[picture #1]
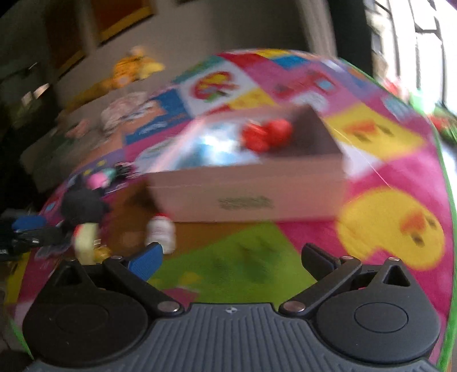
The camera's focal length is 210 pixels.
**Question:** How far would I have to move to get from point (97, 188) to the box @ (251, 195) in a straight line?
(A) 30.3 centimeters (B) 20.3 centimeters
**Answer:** A

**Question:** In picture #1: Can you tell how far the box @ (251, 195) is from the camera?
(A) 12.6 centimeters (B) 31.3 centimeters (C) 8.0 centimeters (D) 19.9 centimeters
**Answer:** D

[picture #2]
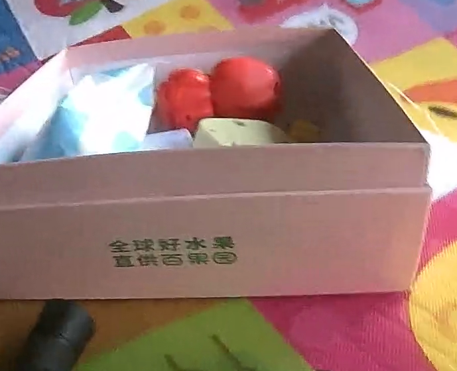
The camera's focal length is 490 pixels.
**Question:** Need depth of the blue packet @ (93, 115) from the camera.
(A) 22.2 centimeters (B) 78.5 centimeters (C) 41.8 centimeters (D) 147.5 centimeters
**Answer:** A

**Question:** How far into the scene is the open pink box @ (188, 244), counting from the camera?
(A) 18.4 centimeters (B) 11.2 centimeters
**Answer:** A

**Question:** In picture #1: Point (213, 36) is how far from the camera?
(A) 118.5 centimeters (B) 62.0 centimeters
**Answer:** A

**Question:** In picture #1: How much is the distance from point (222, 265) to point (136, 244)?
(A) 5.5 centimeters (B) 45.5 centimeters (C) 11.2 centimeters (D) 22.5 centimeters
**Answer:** C

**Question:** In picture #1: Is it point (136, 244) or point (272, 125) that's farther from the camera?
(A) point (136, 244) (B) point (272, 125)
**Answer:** B

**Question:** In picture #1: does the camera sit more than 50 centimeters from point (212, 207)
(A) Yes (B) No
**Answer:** B

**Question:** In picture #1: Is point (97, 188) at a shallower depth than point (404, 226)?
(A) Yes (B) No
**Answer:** B

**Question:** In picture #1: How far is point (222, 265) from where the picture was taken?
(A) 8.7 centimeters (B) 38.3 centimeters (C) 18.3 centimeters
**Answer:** C

